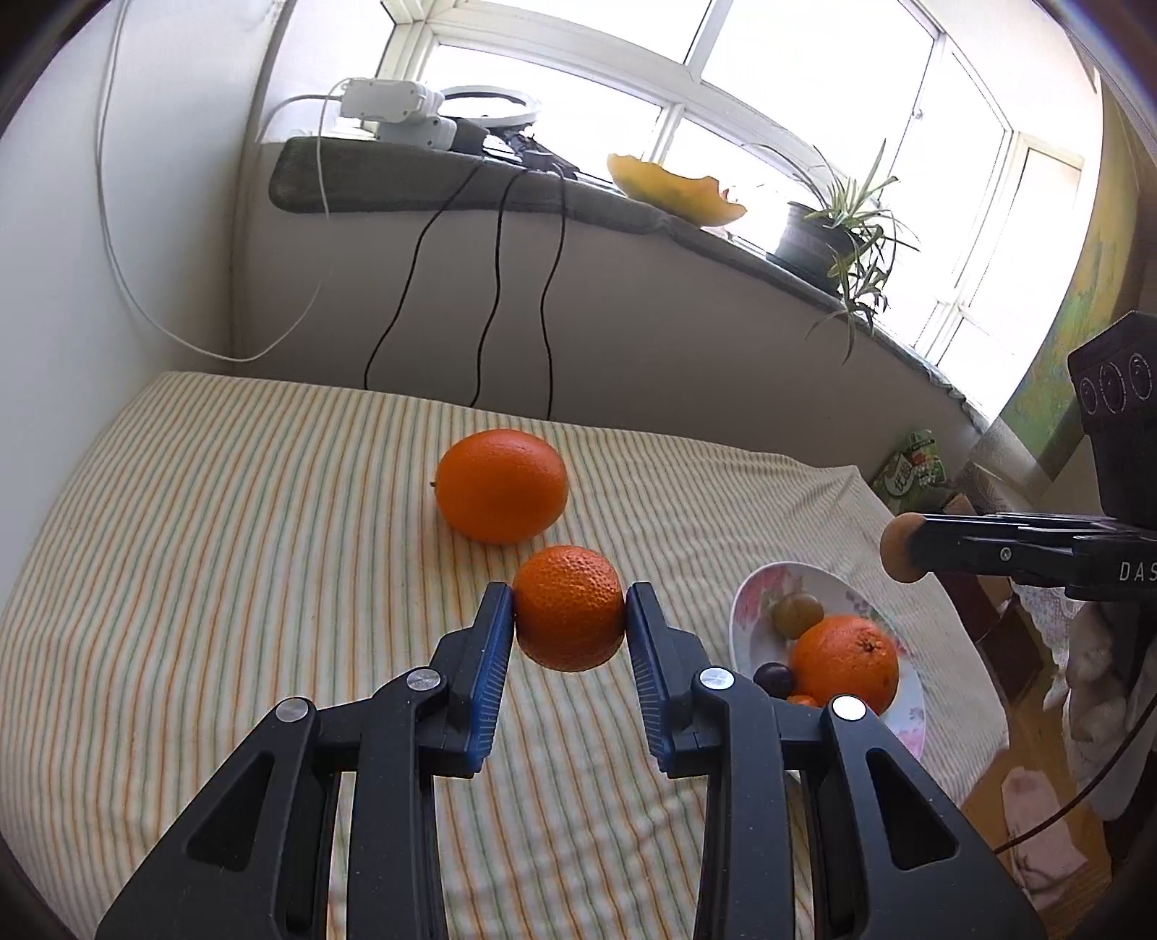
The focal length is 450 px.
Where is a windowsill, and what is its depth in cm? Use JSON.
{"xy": [449, 181], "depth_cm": 35.1}
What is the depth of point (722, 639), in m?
0.252
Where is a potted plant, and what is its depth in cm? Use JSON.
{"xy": [839, 224], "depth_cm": 44.0}
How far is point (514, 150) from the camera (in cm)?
48.4
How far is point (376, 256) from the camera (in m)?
0.377
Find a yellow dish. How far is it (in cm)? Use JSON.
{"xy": [672, 189], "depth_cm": 40.9}
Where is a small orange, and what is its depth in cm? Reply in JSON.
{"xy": [568, 609], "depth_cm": 10.2}
